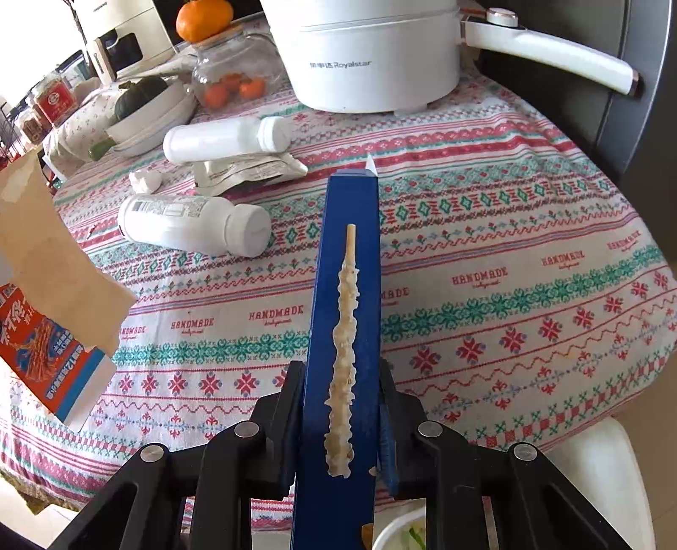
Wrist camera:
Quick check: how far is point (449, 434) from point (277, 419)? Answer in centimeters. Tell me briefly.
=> Estimated: 4.0 centimetres.
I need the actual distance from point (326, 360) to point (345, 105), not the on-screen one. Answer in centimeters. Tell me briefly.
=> I'd say 30.7 centimetres.
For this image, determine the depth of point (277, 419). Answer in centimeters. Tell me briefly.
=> It's about 7.0 centimetres away.
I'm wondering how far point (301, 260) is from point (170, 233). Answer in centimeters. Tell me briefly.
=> The distance is about 11.5 centimetres.
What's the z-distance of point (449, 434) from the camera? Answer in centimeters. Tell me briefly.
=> 6.4 centimetres or so.
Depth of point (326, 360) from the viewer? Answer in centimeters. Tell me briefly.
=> 8.4 centimetres.
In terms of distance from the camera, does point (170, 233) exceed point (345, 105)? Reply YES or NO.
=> NO
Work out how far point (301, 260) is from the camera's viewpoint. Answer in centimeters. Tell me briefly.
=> The depth is 23.7 centimetres.
